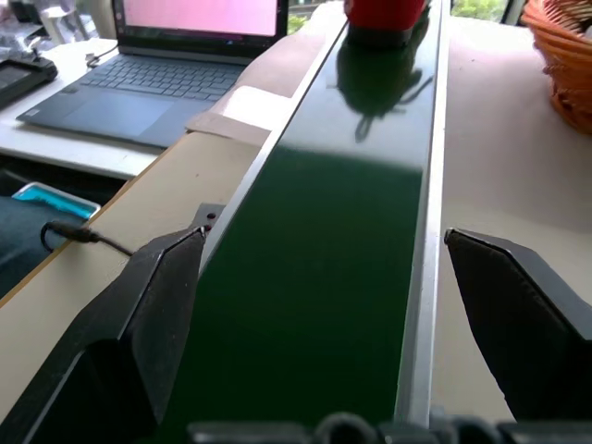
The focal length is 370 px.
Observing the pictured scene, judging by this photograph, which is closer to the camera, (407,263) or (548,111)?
(407,263)

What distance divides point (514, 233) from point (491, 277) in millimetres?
161

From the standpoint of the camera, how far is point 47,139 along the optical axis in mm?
481

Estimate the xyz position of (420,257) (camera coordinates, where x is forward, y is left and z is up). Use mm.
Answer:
(138, -47, -13)

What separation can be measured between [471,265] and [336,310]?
50 millimetres

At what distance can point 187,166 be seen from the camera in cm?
28.4

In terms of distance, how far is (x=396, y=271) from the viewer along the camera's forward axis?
0.13m

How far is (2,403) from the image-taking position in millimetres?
167

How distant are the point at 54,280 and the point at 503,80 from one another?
1.413 ft

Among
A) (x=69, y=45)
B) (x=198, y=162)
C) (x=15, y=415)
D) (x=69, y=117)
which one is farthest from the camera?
(x=69, y=45)

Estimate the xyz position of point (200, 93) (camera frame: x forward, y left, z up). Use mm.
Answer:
(527, 140, 187)

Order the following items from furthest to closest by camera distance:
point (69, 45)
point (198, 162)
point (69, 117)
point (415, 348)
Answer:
point (69, 45), point (69, 117), point (198, 162), point (415, 348)

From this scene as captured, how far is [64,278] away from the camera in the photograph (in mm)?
216

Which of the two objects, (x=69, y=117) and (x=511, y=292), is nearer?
(x=511, y=292)

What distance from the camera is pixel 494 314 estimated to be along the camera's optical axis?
0.259 ft

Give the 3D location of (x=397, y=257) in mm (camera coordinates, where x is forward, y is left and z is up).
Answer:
(139, -38, -13)

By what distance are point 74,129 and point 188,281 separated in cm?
49.5

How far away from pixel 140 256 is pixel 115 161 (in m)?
0.42

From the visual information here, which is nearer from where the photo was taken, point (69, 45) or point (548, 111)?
point (548, 111)

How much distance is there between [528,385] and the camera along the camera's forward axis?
0.224 ft

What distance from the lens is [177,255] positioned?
0.08 metres

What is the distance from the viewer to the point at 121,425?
63 millimetres

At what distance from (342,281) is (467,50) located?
1.361 ft
